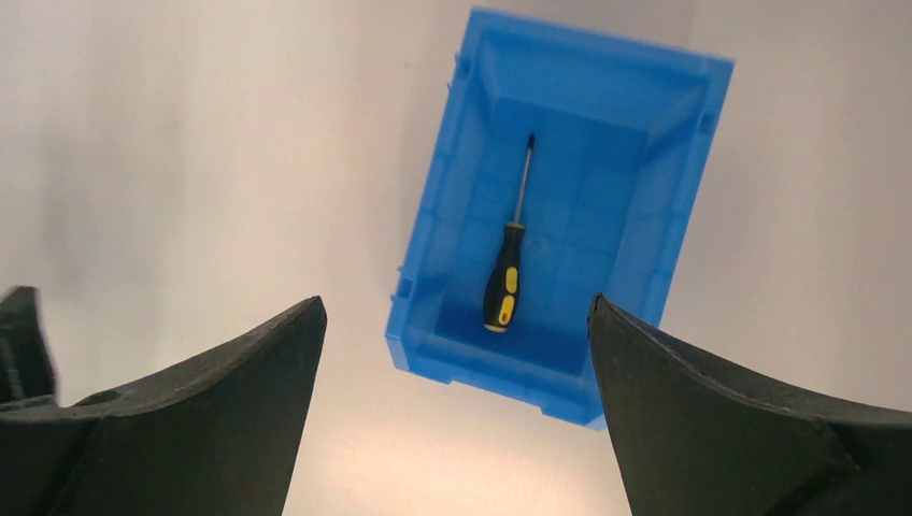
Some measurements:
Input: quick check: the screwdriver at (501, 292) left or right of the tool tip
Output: right
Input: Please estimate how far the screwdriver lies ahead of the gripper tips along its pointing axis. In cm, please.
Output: 12.2 cm
